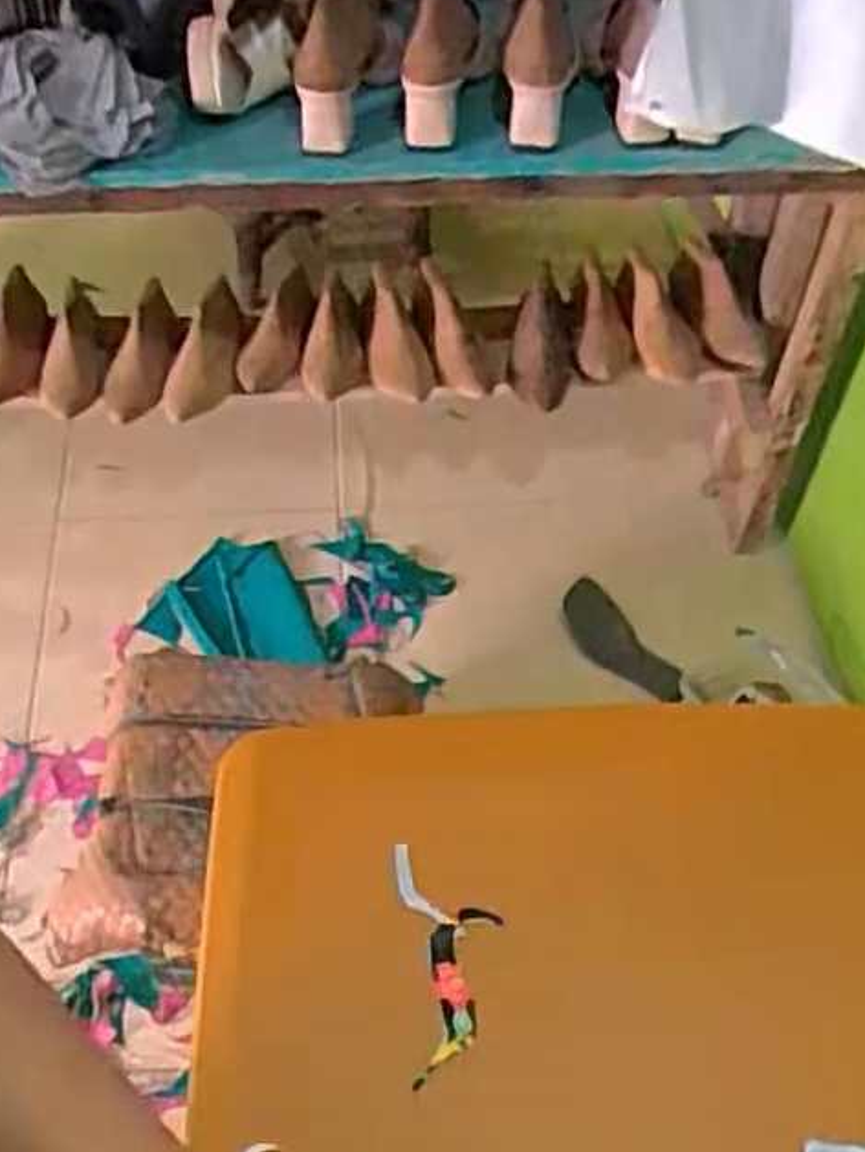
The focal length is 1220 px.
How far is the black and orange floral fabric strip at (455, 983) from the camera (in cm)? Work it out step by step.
Endpoints: (400, 844), (422, 1089)
Actual size: about 12.1 cm
Size in pixels = sqrt((422 - 400)^2 + (1089 - 844)^2) = 246 px
Depth = focal length * actual size / size in pixels = 1220 * 12.1 / 246 = 60.0 cm
